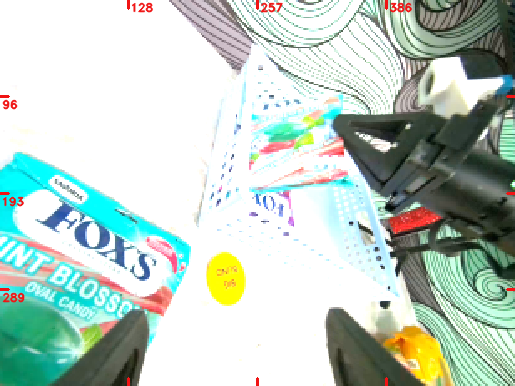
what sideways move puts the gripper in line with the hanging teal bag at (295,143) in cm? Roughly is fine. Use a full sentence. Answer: The lateral shift required before the jaws line up with the hanging teal bag at (295,143) is 7 cm right.
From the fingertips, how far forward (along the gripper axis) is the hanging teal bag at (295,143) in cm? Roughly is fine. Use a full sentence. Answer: In the pointing direction, the distance still to close between the jaws and the hanging teal bag at (295,143) is 18 cm.
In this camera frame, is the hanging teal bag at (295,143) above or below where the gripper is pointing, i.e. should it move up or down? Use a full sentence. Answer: Aiming the end effector at the hanging teal bag at (295,143) requires, in the camera image, a move up.
